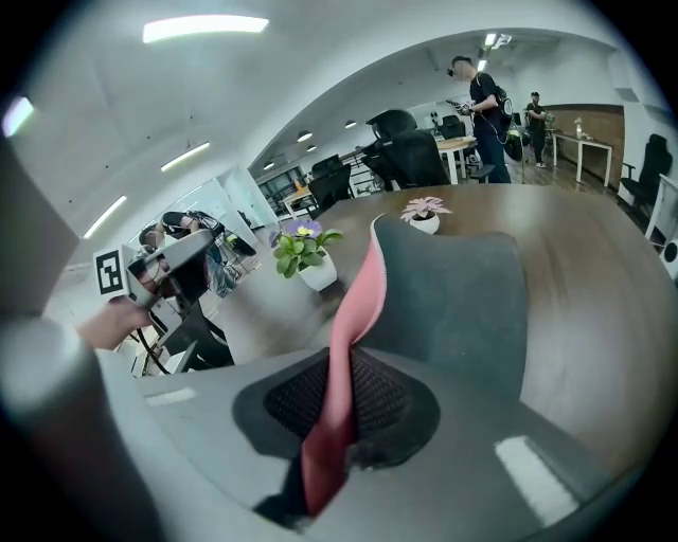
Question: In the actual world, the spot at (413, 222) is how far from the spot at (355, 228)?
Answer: 223 mm

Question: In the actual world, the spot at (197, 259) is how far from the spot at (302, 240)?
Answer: 174 mm

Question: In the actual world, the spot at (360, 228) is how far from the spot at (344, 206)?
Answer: 313 mm

